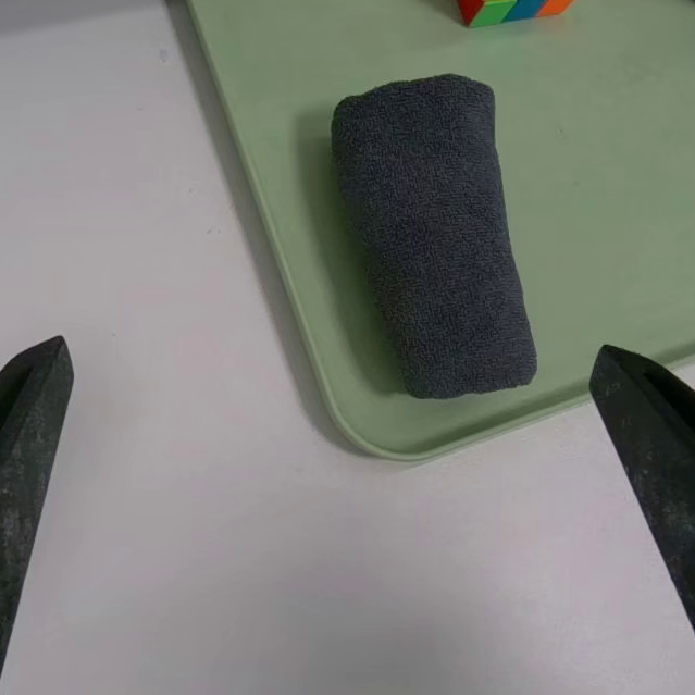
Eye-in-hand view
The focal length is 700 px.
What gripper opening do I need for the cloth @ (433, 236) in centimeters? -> 5.9 cm
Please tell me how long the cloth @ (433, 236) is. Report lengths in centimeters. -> around 12.6 cm
